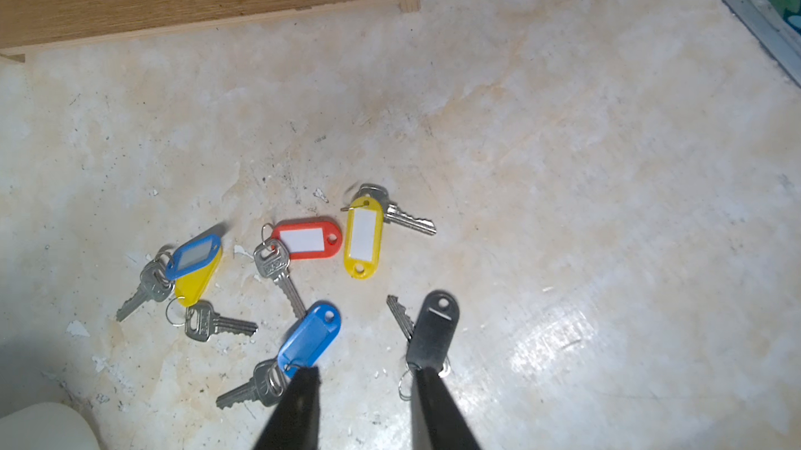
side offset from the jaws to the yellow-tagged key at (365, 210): right by 1cm
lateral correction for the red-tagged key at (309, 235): left
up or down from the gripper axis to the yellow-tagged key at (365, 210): down
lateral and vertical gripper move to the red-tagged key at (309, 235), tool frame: left by 3cm, down by 6cm
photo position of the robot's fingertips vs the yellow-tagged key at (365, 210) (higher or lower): lower
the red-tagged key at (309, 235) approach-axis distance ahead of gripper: 14cm
